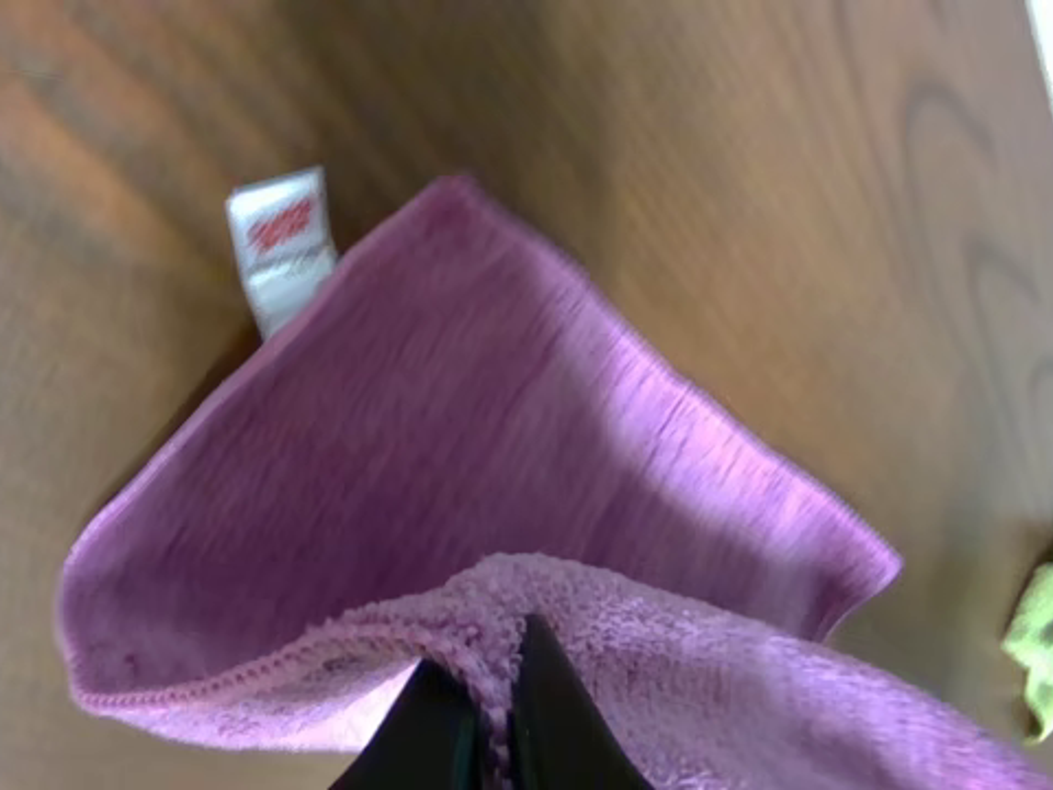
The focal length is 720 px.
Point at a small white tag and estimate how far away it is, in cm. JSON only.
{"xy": [277, 211], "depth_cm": 16.2}
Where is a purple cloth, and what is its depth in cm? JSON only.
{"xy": [457, 424], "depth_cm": 19.6}
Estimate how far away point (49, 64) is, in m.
0.133
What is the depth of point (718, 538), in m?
0.273
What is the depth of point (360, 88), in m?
0.167
